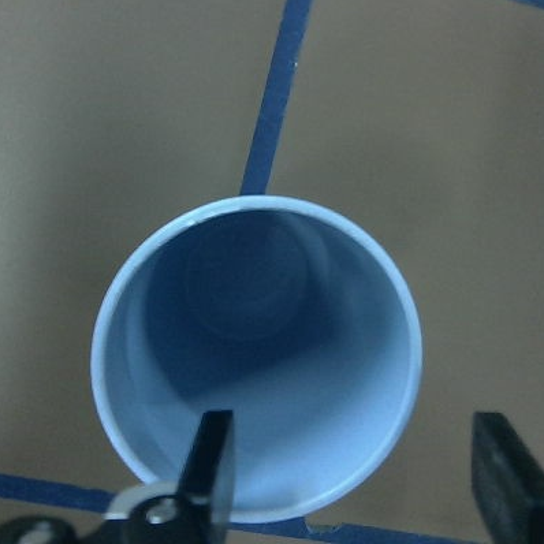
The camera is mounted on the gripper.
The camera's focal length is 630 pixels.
(1) Can you tell me the distance from the gripper's fingers to the cup @ [260, 308] in centimeters? Answer in JSON.
Solution: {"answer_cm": 10.4}
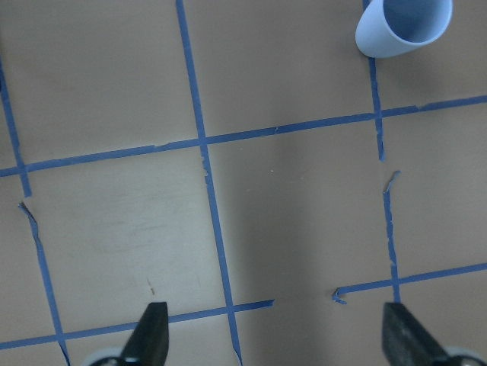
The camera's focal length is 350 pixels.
(2) Can you tell me the distance from the gripper's fingers to the cup @ [403, 30] in centimeters? Answer in JSON.
Solution: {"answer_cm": 43.4}
